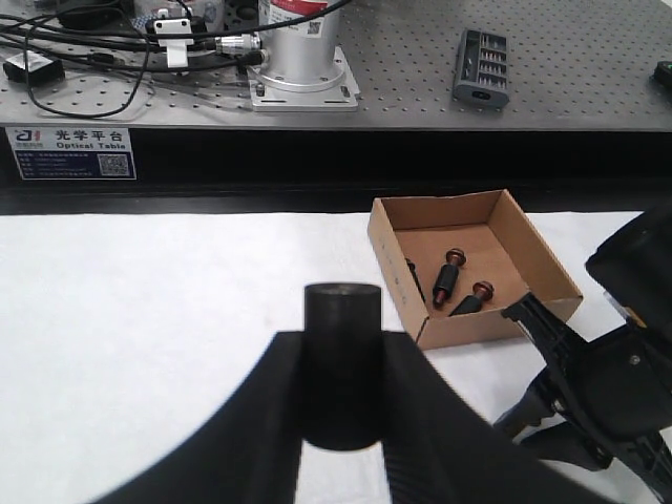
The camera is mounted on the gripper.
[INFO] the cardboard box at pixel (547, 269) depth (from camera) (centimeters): 48.6
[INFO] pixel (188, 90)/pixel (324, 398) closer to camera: pixel (324, 398)
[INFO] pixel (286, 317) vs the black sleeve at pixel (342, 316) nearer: black sleeve at pixel (342, 316)
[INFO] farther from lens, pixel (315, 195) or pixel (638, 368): pixel (315, 195)
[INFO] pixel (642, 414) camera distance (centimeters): 27.6
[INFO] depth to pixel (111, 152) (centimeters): 56.4
